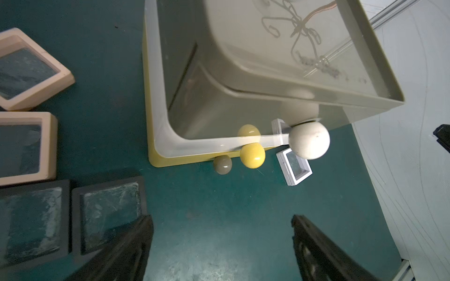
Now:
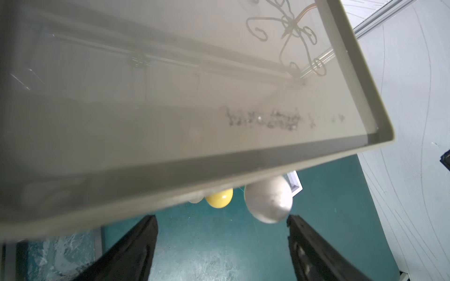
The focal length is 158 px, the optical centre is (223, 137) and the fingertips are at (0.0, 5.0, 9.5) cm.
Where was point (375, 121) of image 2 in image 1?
[387, 90]
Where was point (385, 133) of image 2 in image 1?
[395, 97]
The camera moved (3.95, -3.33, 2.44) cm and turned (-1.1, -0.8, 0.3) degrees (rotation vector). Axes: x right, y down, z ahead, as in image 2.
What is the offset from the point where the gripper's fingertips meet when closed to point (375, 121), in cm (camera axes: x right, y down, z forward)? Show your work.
Match in image 1: (387, 90)
Lens distortion: small
With the camera's turn undone = (387, 90) rotated by (1.1, 0.8, -0.3) degrees = (392, 85)
Shift in y = 85 - 121 = -36 px
Pixels from centre = 85 - 137 = -52 px
Depth = (focal length · move down - pixels from centre · move ahead) / shift = (158 · (-3.33) - (-52) · 2.44) / (-36) = (-526.14 - (-126.88)) / (-36) = -399.26 / (-36) = 11.1 cm
Right of the camera ≈ 10.8 cm
Down from the camera ≈ -1.0 cm
From the fingertips = (right, down, depth) - fingertips = (10.8, -1.0, 11.1) - (0.0, 5.0, 9.5) = (10.8, -6.0, 1.6) cm
If I closed now, would that point be between the fingertips? no
